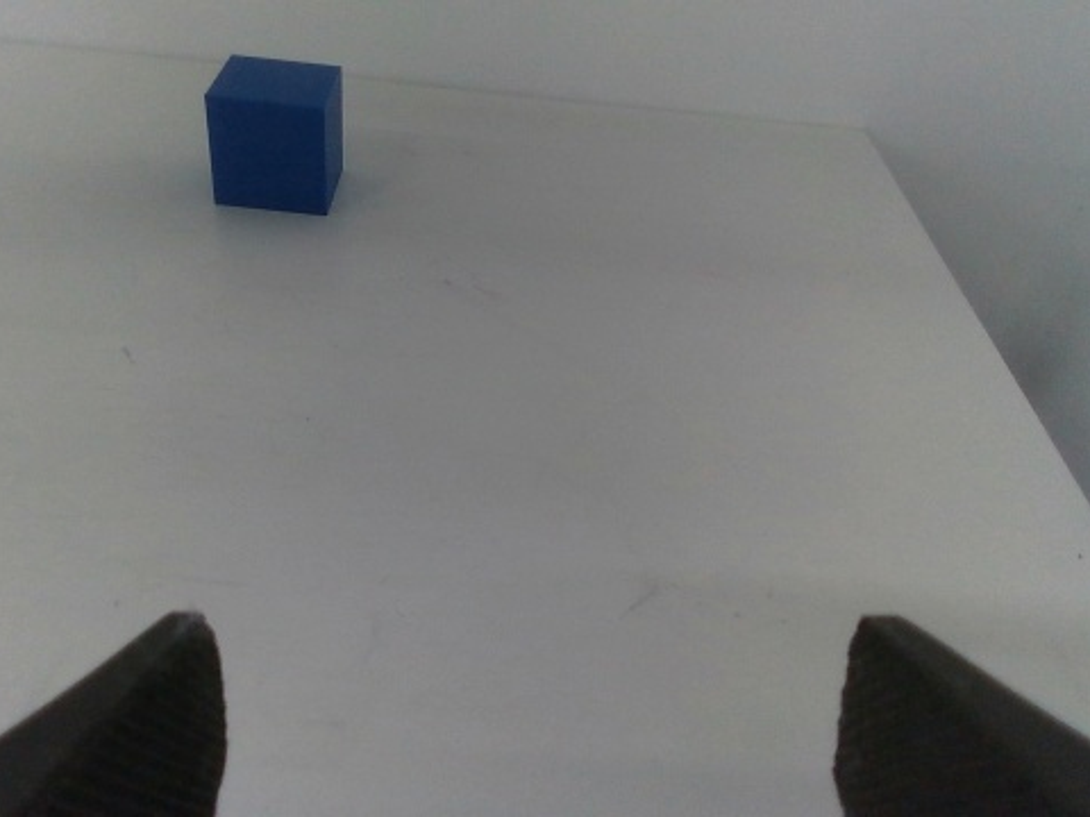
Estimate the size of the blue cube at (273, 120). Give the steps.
Physical span ≈ 6.7 cm
Opposite edges: (273, 60), (273, 209)
Span in pixels = 209 - 60 = 149 px
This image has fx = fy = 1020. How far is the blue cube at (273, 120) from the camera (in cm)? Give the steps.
Distance = focal length · physical span / span in pixels = 1020 · 6.7 / 149 = 45.9 cm
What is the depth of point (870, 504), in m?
0.35
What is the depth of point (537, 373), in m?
0.40
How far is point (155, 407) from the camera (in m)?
0.36
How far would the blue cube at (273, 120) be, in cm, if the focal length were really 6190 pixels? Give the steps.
Distance = focal length · physical span / span in pixels = 6190 · 6.7 / 149 = 278.3 cm
